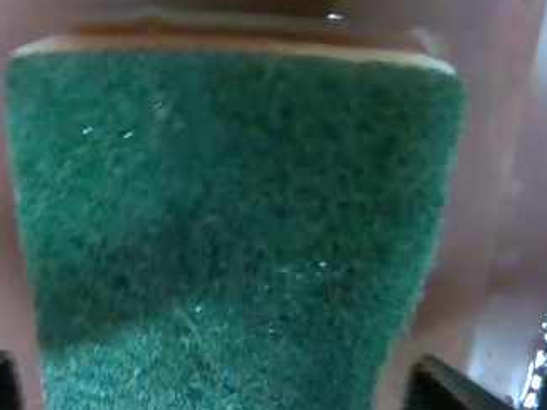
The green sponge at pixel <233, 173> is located 45 mm from the end effector's fingertips.
